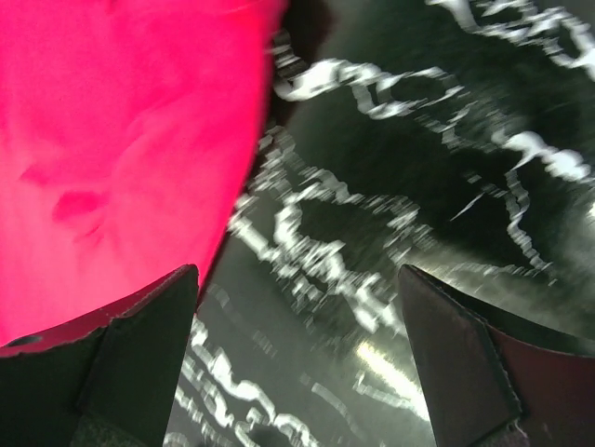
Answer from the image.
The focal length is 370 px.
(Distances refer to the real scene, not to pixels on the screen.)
- Distance from the point at (136,109) to the point at (238,346)?
- 181 millimetres
- How far is it from the point at (315,331) over to the point at (202,83)?
- 160 millimetres
- More than 200 millimetres between the camera and the point at (113,158)? Reply YES or NO.
- YES
- What is the direct line distance between the point at (548,353) and the point at (113,158)?
- 296 millimetres
- When you look at this photo, can you tell me which of the two, the point at (315,331) or the point at (341,122), is positioned farther away from the camera that took it?
- the point at (315,331)
